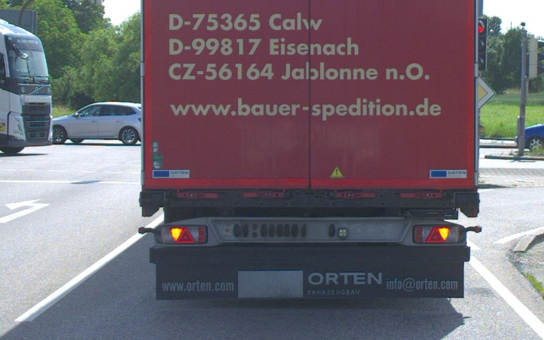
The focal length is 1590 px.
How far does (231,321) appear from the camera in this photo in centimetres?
1166

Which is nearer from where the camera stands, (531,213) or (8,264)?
(8,264)

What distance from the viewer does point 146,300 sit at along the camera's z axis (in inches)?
505

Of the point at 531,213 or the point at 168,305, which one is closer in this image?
the point at 168,305

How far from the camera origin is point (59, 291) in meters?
13.4

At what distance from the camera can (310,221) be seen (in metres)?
14.1

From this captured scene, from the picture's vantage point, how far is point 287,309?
40.4ft

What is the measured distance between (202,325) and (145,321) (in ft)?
1.47

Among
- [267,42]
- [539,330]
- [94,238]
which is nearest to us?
[539,330]

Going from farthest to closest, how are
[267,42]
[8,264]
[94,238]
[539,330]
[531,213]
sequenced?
[531,213]
[94,238]
[8,264]
[267,42]
[539,330]

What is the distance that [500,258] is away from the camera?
54.7 feet

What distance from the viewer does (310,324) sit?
11.5 m

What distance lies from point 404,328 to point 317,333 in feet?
2.10

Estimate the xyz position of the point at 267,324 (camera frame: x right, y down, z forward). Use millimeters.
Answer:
(-32, 1108, 11503)

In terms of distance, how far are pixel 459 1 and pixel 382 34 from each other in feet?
2.07

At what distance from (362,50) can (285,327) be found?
218cm

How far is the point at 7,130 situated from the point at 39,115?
122 centimetres

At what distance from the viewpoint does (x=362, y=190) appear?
39.0 feet

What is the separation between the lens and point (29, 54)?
44506 mm

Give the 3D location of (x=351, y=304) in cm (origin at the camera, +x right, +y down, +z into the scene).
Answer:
(61, 102, 1225)

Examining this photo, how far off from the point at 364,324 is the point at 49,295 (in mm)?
3008

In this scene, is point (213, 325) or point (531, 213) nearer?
point (213, 325)

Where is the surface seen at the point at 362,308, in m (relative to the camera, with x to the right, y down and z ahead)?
(0.70, 1.07, 12.33)
